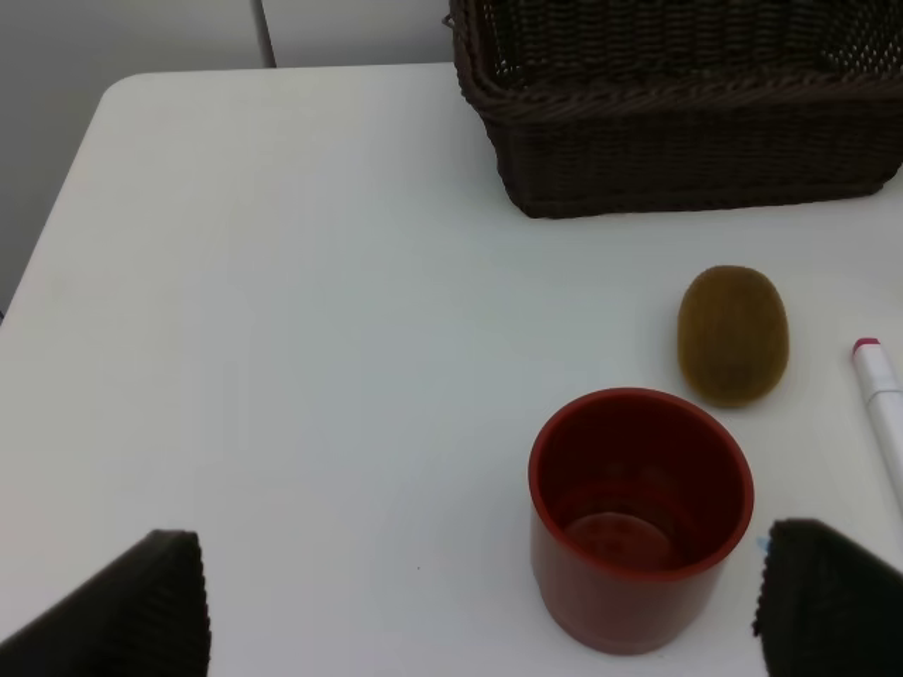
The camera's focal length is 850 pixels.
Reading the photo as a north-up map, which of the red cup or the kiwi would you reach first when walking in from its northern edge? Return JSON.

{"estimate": "the kiwi"}

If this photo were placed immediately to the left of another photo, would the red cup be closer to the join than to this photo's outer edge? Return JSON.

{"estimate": "yes"}

